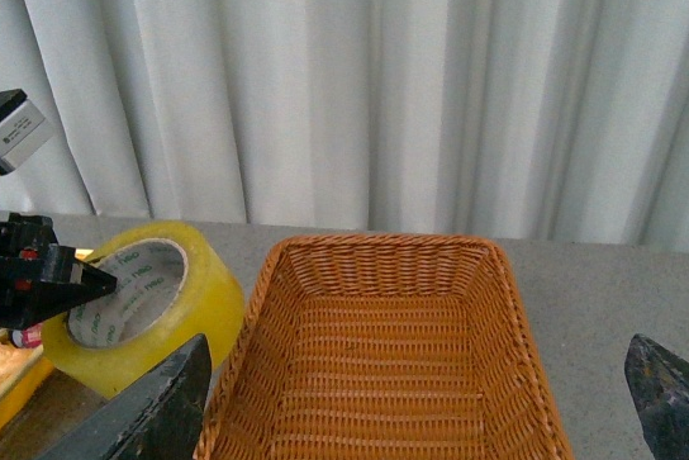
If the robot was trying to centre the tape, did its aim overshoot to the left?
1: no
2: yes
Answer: 1: no
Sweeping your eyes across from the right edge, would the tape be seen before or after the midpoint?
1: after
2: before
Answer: 1: after
